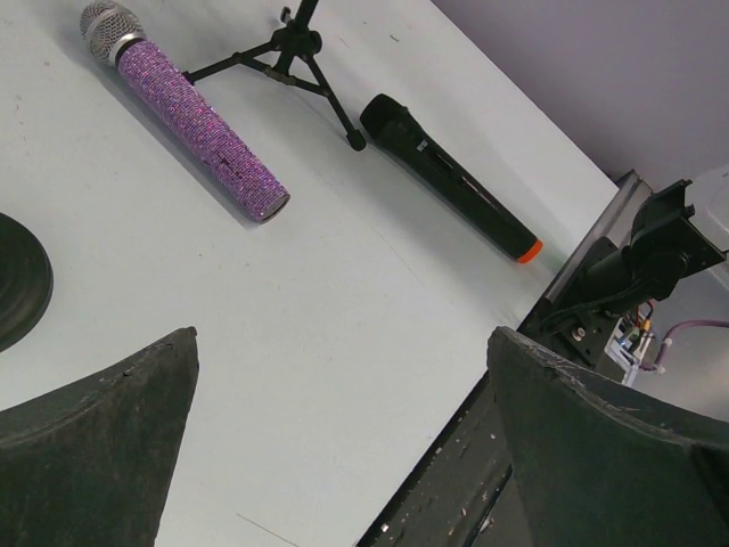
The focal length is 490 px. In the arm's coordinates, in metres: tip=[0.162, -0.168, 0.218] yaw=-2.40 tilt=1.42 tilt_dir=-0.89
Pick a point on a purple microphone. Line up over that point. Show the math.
Purple microphone: pixel (185, 114)
Going straight down, the gripper lands at: (213, 459)
Offset right in the picture ≈ -0.066 m
Offset up in the picture ≈ 0.272 m
Picture right, in the arm's axes = (cos(yaw), sin(yaw)) = (cos(-2.40), sin(-2.40)) = (-0.737, -0.675)
Picture up, in the arm's axes = (-sin(yaw), cos(yaw)) = (0.675, -0.737)
Move = offset right × picture right + offset up × picture up = -0.066 × (-0.737, -0.675) + 0.272 × (0.675, -0.737) = (0.232, -0.156) m
Goal = tip + move = (0.162, -0.168) + (0.232, -0.156) = (0.394, -0.324) m
Distance to move = √(0.232² + (-0.156)²) = 0.280 m
Lined up before moving (within 0.02 m)? 0.280 ≥ 0.02, so no
